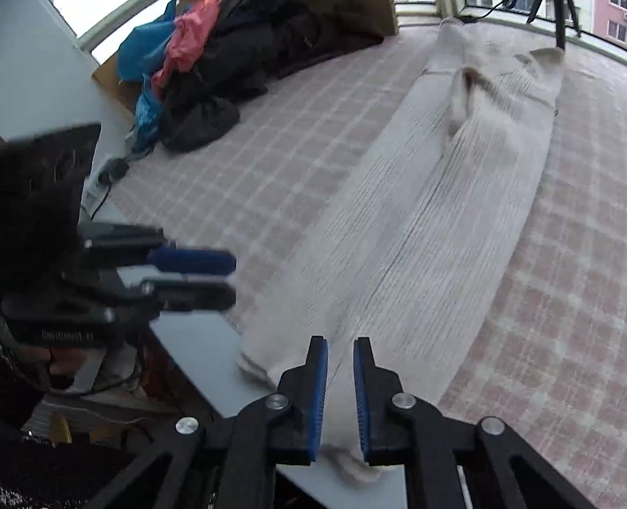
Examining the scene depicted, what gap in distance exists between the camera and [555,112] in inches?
8.87

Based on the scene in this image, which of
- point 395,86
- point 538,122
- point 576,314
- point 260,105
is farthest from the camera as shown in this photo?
point 260,105

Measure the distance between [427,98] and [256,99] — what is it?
26.5 centimetres

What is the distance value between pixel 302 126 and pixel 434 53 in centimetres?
23.4

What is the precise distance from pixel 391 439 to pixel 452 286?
5.90 inches

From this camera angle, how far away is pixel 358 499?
14.3 cm

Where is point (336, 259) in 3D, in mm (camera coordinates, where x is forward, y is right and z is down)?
(232, 18, 4)

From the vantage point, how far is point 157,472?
0.052 m

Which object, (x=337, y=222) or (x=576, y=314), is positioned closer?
(x=576, y=314)

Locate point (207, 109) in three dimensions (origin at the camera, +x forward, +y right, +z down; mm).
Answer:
(426, -180, -242)

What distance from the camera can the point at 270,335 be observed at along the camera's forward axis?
0.220 metres

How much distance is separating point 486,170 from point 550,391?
188mm

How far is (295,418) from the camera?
0.242 ft

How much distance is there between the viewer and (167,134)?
434 mm

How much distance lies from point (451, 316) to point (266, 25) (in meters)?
0.568

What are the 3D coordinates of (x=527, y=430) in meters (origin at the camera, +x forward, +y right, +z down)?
(0.124, 0.134, 0.112)

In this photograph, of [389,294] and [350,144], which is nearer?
[389,294]

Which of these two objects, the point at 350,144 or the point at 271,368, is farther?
the point at 350,144

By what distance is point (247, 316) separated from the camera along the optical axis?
0.773 feet

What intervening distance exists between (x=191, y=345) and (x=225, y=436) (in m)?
0.198

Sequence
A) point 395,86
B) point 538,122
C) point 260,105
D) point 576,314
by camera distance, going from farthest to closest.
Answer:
point 260,105 > point 395,86 > point 538,122 > point 576,314

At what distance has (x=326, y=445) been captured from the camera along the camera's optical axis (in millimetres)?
167

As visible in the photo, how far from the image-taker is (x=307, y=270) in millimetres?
236
